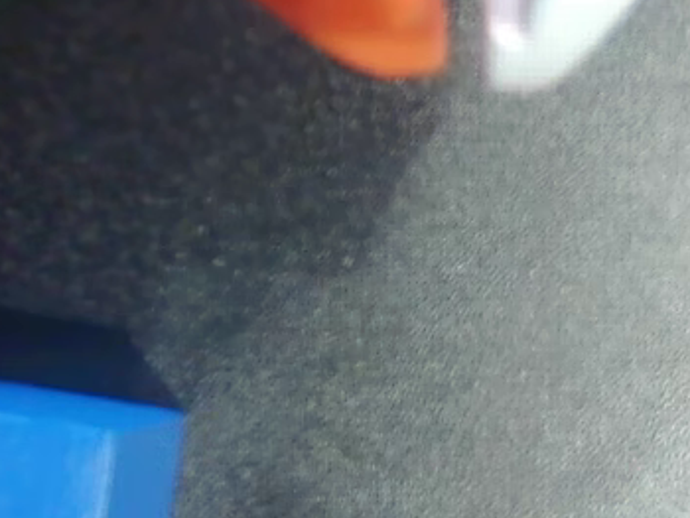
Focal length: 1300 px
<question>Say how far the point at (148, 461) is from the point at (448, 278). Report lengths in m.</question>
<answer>0.04m</answer>
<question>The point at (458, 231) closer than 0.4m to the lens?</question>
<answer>yes</answer>
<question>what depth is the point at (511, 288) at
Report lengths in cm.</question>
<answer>17cm</answer>
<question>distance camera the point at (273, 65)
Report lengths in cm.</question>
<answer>18cm</answer>
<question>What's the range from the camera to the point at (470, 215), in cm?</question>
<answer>17cm</answer>
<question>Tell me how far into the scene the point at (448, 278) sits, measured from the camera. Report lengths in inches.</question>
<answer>7in</answer>
